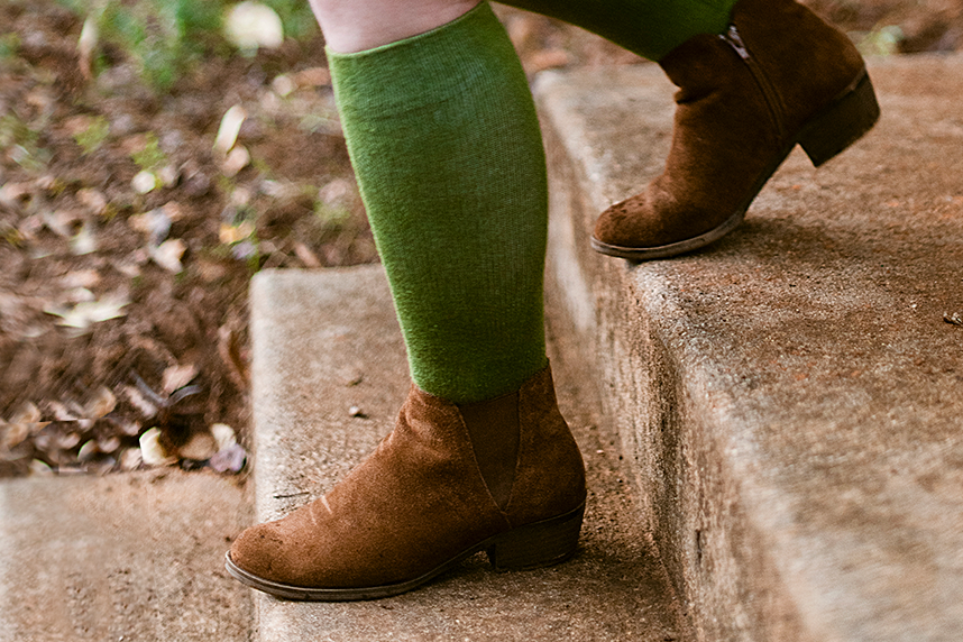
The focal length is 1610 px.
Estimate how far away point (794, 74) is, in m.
1.252
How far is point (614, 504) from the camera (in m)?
1.281
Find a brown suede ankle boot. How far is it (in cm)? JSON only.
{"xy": [430, 504], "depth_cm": 115.1}
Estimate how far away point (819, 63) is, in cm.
126.0
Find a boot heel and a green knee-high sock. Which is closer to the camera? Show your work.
Boot heel: pixel (537, 543), depth ≈ 119.0 cm
Green knee-high sock: pixel (454, 201), depth ≈ 104.0 cm
Comparison: 104.0 < 119.0
Answer: green knee-high sock
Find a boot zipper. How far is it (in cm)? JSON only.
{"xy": [758, 76], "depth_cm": 124.4}
